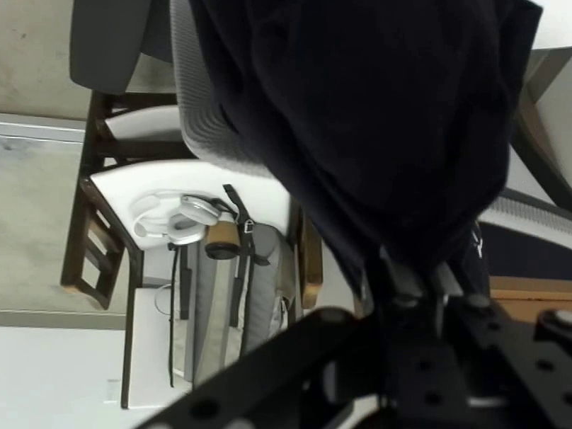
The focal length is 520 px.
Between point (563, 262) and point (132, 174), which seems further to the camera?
point (563, 262)

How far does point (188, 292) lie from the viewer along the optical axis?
4.182ft

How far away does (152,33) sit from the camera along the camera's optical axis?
0.76 meters

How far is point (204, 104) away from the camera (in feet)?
1.20

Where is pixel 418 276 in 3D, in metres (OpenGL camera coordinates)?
(0.038, -0.018, -0.146)

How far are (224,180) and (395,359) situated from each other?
1.06 m

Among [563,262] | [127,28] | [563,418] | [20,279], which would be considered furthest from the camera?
[20,279]

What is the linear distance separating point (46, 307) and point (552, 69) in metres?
2.71

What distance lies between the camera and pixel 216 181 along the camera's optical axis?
1.16 meters

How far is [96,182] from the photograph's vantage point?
106.0 cm

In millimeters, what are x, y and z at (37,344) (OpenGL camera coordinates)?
(-1293, -679, -2776)

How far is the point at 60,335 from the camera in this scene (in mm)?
2812

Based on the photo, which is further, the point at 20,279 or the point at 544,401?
the point at 20,279

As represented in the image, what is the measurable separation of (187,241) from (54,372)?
1888 mm

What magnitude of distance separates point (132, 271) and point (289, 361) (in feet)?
4.20

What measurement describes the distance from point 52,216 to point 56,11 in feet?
3.32

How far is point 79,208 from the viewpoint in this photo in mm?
1110

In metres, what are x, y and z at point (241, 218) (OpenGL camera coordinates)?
(-0.106, -0.009, -1.250)

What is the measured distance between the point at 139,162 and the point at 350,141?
972 millimetres

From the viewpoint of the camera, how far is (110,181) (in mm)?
1062

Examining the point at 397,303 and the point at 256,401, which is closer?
the point at 256,401

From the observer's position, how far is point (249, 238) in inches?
49.65

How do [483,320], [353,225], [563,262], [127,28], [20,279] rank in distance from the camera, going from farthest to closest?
[20,279]
[563,262]
[127,28]
[353,225]
[483,320]
